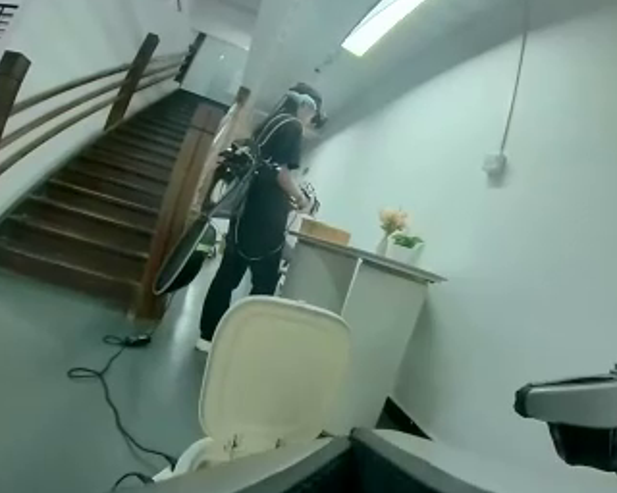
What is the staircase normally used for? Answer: It is used for walking up or down between floors.
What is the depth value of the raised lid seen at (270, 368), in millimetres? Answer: 395 mm
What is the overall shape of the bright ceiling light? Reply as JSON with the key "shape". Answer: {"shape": "long rectangle"}
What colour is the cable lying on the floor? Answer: Black
